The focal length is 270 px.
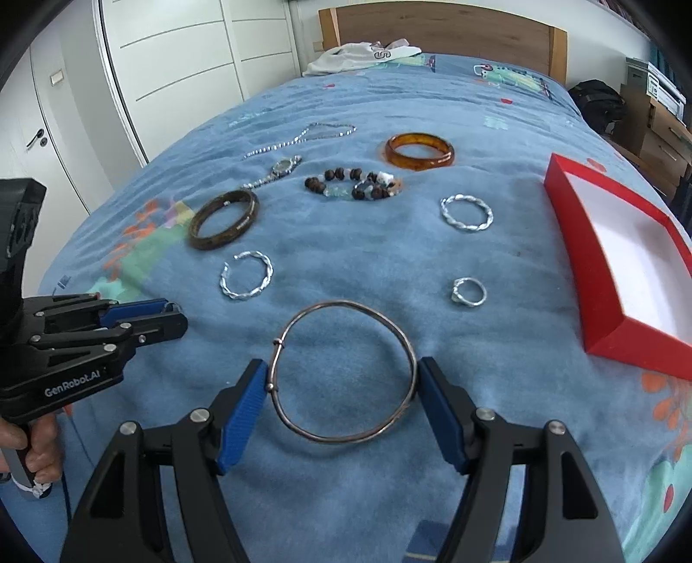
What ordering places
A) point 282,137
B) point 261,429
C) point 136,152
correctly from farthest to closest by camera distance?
point 136,152 → point 282,137 → point 261,429

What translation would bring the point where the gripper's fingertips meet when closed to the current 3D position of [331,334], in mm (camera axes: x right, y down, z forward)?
(-7, -14, 9)

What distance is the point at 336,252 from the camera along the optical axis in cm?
17.4

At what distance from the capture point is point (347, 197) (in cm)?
21.2

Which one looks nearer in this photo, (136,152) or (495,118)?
(495,118)

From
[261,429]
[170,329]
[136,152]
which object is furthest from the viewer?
[136,152]

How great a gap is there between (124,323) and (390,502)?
6.34 inches

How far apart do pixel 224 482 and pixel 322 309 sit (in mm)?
109

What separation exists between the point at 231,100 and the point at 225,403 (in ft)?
5.195

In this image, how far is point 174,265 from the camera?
7.79 inches

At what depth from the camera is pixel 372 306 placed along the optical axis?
144 mm

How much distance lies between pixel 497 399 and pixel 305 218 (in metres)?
0.179

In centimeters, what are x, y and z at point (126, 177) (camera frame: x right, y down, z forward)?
(-99.0, -52.2, 83.5)

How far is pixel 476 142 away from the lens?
0.864 feet

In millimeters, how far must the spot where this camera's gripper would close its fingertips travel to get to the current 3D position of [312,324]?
29

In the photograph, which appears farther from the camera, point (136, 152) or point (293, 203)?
point (136, 152)

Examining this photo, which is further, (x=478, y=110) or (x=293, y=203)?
(x=478, y=110)

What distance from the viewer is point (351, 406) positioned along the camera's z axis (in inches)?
4.50

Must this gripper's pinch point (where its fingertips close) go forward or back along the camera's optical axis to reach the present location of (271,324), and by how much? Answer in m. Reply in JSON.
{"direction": "forward", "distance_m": 0.021}

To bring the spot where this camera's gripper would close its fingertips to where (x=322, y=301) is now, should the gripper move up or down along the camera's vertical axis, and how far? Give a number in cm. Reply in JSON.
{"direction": "up", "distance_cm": 3.1}

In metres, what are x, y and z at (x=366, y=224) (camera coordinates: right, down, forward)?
(0.017, -0.048, 0.185)

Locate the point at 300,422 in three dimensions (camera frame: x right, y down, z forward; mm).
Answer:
(-19, 61, 112)

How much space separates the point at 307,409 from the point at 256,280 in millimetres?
95

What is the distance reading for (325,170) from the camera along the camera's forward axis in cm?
24.7

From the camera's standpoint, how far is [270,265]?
179 mm

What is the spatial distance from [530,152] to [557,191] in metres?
0.143

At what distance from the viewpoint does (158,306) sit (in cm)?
15.6
